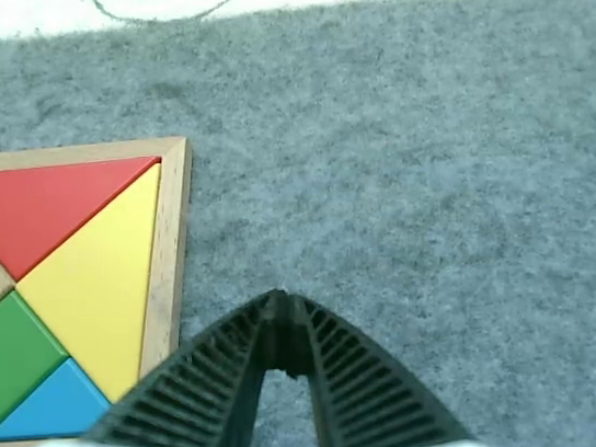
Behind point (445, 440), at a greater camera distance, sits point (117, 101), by 14 cm.
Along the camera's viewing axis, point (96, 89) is 23 cm out.
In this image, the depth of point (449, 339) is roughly 16 cm.
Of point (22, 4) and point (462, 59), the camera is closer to point (462, 59).
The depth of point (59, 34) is 25 cm.
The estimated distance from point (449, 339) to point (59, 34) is 23 cm.
